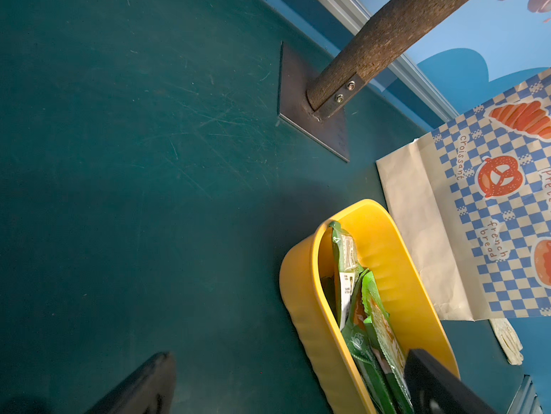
Along the gripper's pointing direction, would the yellow tray at (364, 219) lie beyond a 0.1m advance? Answer yes or no.
Answer: yes
Along the gripper's pointing direction, would the metal base plate at (326, 131) lie beyond a 0.59m advance? Answer yes or no.
Answer: no
Along the gripper's pointing direction, would the packet at (388, 352) lie beyond a 0.026m advance? Answer yes or no.
Answer: yes
With depth held fixed, what translation aligns the gripper with the metal base plate at (326, 131)? Use m.
Answer: 0.05m right, then 0.03m up
Sideways and up-down adjustment to point the claw at the packet at (388, 352)? Use m.
Answer: 0.08m right, then 0.09m down
Which side of the fingers is the yellow tray at (364, 219) on, and how far over? Use m.
Answer: 0.08m right
